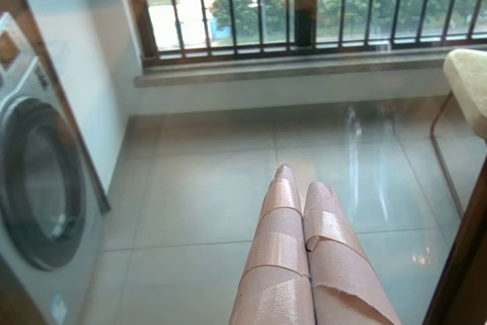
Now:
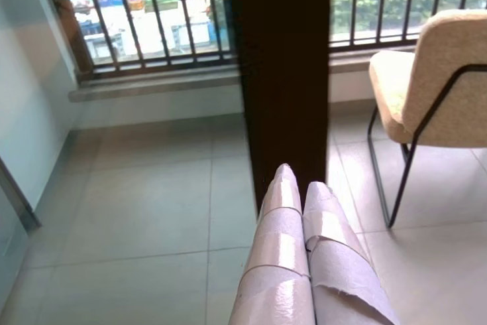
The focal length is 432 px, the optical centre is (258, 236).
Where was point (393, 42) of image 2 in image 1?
[458, 36]
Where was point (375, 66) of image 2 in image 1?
[453, 62]
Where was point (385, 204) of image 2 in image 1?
[457, 200]
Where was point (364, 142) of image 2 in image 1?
[426, 139]
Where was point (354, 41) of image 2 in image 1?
[419, 34]
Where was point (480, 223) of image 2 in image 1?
out of view
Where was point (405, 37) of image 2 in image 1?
[471, 32]
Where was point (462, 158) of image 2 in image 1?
out of view
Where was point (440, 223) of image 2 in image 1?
out of view
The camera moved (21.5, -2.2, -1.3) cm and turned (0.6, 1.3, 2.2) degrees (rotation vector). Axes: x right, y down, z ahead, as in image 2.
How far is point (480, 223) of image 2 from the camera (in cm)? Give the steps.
In image 1: out of view, so can't triangulate
Depth by eye ≈ 156.8 cm
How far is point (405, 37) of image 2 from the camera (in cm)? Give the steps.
In image 1: (471, 32)
Lens distortion: too large to triangulate
Depth by eye ≈ 200.1 cm
